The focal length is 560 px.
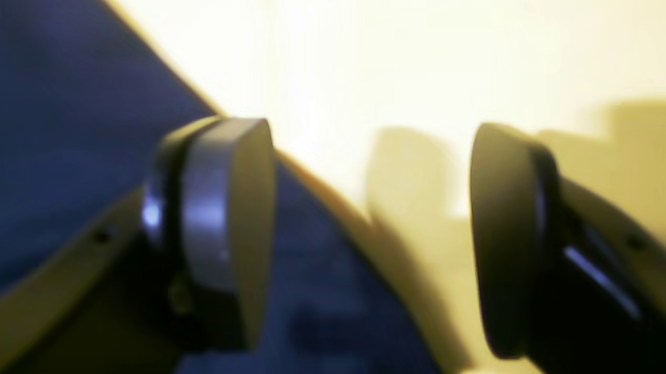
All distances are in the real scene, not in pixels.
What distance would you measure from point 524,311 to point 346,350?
0.338 feet

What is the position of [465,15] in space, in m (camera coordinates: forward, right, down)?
(0.176, 0.043, -0.055)

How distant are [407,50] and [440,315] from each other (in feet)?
0.29

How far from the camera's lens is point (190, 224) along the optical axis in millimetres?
85

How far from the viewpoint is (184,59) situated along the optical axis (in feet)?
0.62

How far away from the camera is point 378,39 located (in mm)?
180

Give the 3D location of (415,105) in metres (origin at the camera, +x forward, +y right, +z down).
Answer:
(0.179, 0.027, -0.026)

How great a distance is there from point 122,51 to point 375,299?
0.391ft

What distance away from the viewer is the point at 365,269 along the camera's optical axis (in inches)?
7.16

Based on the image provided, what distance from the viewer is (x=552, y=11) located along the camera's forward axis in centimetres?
17.3

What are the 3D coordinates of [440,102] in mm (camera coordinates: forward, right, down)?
(178, 35, -27)

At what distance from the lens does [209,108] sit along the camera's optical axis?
0.19 metres

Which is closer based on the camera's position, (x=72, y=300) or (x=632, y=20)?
(x=72, y=300)

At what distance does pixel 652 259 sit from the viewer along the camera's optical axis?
0.238ft

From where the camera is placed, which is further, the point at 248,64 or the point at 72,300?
the point at 248,64

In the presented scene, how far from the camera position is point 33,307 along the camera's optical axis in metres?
0.07

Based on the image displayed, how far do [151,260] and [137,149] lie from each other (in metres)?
0.12

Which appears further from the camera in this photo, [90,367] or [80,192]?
[80,192]

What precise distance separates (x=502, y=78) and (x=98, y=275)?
139 millimetres

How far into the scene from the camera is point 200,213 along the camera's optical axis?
3.33 inches

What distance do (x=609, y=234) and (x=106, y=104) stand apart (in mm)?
168
